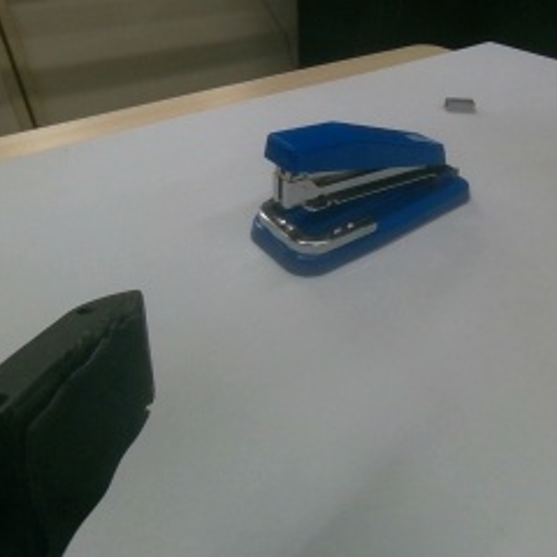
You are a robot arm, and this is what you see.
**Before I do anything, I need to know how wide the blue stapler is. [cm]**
6.9cm.

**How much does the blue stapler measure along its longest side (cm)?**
10.9cm.

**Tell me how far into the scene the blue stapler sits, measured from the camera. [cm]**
27.2cm.

